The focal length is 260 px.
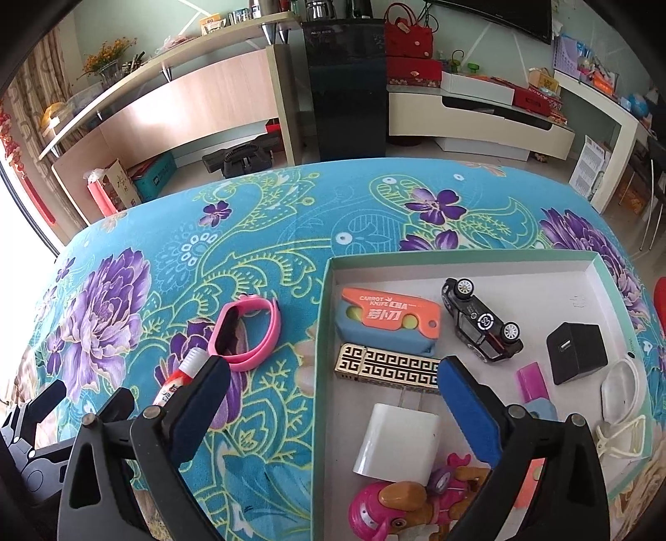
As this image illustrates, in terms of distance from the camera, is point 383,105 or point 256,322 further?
point 383,105

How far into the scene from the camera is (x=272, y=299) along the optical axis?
8.00 inches

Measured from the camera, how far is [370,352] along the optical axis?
15.4 centimetres

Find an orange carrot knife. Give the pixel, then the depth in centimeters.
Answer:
(389, 312), 16.2 centimeters

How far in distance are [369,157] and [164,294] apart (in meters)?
1.15

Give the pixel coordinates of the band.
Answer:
[246, 333]

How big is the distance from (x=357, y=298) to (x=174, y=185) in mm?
1533

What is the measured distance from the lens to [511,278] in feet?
0.61

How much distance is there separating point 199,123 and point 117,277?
1226 mm

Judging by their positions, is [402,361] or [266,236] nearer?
[402,361]

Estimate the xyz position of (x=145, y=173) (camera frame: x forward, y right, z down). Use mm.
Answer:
(1054, -1059, -641)

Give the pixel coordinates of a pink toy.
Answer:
[396,508]

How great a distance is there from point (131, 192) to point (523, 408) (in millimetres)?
1619

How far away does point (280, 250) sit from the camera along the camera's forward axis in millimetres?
227

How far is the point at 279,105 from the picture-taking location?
666 millimetres

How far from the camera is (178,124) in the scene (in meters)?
0.98

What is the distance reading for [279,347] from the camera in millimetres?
179

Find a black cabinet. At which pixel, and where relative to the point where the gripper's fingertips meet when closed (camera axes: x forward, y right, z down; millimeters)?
(346, 83), offset (681, 57, -873)

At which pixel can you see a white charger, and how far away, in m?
[400, 445], 0.108 m

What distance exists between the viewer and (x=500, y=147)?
1.06 meters

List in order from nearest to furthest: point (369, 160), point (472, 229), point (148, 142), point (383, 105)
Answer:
point (472, 229), point (369, 160), point (383, 105), point (148, 142)

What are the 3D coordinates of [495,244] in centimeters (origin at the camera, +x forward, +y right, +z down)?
(21.0, 16.0, -4.1)

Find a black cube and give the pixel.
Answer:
(577, 358)
